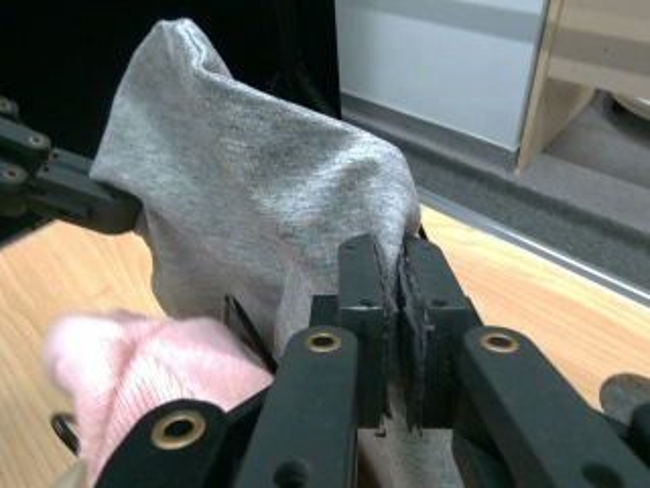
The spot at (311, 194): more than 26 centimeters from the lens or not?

no

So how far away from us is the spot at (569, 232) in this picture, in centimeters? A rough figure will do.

118 centimeters

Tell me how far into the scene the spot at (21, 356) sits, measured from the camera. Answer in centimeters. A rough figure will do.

38 centimeters

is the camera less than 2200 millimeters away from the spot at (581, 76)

yes

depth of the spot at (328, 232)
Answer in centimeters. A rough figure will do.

13 centimeters

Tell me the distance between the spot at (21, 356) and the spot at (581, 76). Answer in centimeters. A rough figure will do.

133 centimeters

